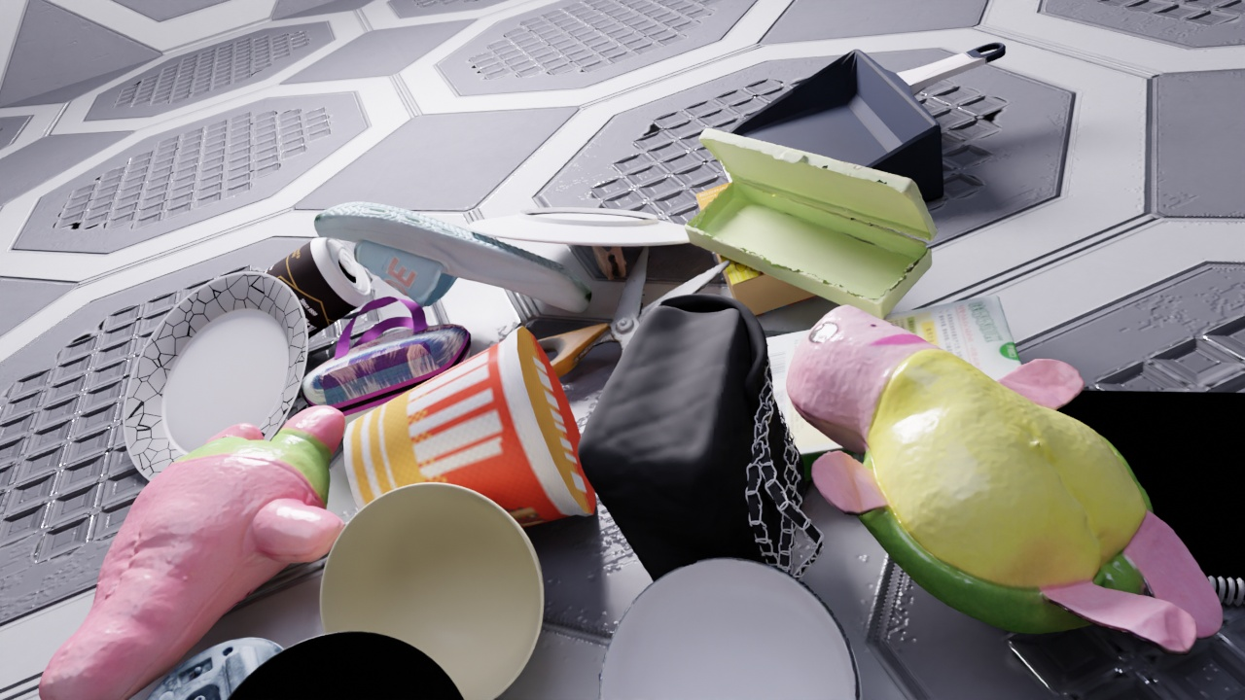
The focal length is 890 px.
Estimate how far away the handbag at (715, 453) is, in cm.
46.0
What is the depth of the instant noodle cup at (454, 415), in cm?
56.2
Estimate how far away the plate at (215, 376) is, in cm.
73.3
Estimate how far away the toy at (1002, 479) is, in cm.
44.1
